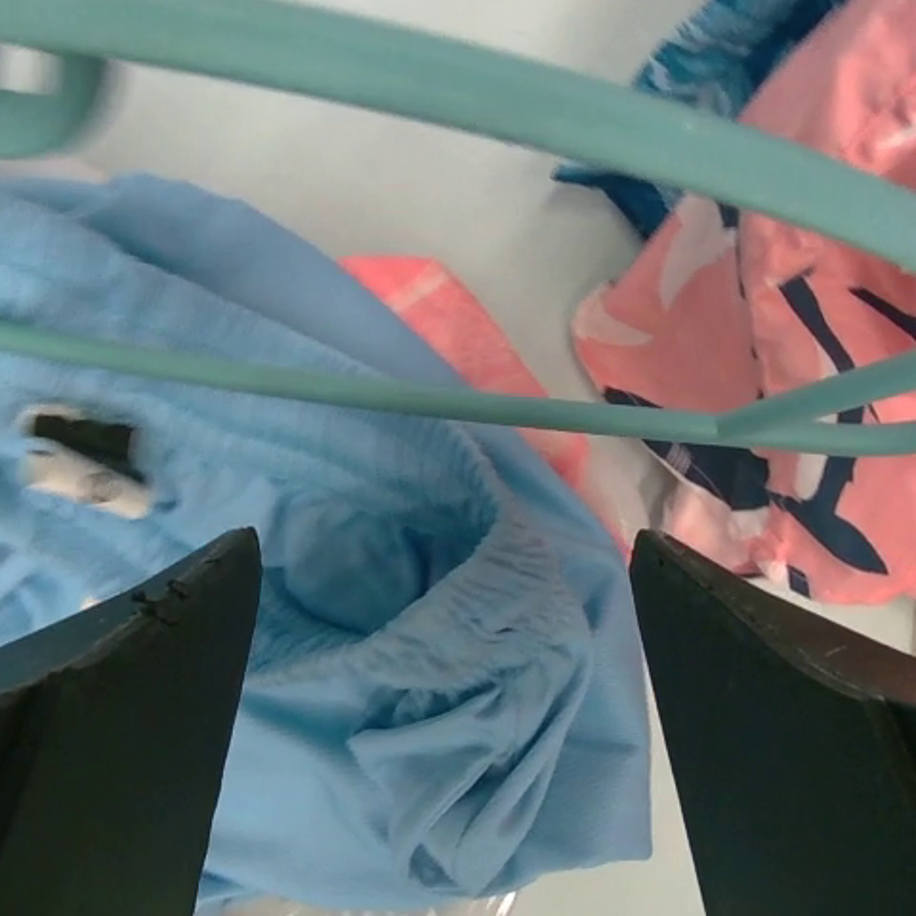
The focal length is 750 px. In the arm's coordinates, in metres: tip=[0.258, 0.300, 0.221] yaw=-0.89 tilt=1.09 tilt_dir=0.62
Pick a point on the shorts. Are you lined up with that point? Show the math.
Shorts: pixel (407, 666)
Going straight down, the gripper lands at: (420, 568)
Error right in the picture ≈ -0.006 m
Error up in the picture ≈ -0.025 m
Picture right, in the arm's axes = (cos(yaw), sin(yaw)) = (cos(-0.89), sin(-0.89)) = (0.629, -0.777)
Picture up, in the arm's axes = (-sin(yaw), cos(yaw)) = (0.777, 0.629)
Move = error right · picture right + error up · picture up = -0.006 · (0.629, -0.777) + (-0.025) · (0.777, 0.629) = (-0.023, -0.011) m
Goal = tip + move = (0.258, 0.300) + (-0.023, -0.011) = (0.235, 0.289) m
Length of the move = √((-0.023)² + (-0.011)²) = 0.025 m
Lined up (within 0.02 m)? 0.025 ≥ 0.02, so no
